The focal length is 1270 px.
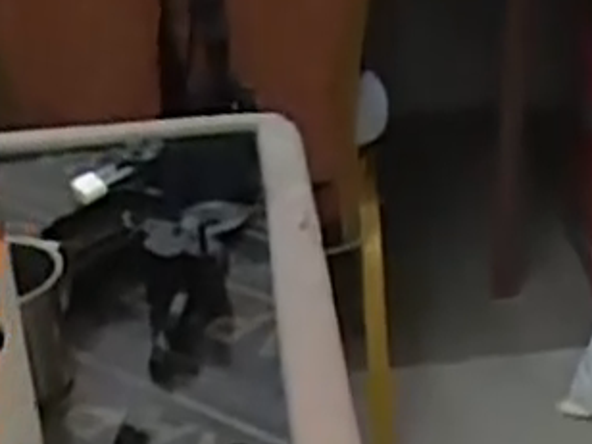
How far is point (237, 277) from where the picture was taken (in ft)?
2.469

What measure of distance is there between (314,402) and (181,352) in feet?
0.377

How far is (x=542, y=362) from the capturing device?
6.909 feet

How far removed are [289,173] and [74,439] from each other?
0.279m

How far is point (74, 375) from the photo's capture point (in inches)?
26.98

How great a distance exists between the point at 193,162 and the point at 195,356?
0.231 metres

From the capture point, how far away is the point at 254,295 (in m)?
0.747

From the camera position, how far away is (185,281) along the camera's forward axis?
0.718 metres

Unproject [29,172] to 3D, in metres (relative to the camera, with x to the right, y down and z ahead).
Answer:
(-0.190, -0.037, 0.956)

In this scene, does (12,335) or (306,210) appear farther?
(306,210)

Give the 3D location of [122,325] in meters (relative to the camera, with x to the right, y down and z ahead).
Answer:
(-0.095, 0.057, 0.731)

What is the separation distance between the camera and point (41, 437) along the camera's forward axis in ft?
2.020

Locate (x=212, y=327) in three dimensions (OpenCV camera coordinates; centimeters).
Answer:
(-4.5, 5.8, 72.0)

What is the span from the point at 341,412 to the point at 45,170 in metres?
0.436

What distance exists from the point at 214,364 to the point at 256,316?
5.4cm

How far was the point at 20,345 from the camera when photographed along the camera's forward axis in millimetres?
616

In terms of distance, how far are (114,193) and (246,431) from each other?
0.890ft

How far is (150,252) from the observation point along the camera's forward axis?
73.7cm

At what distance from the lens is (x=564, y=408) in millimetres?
1936
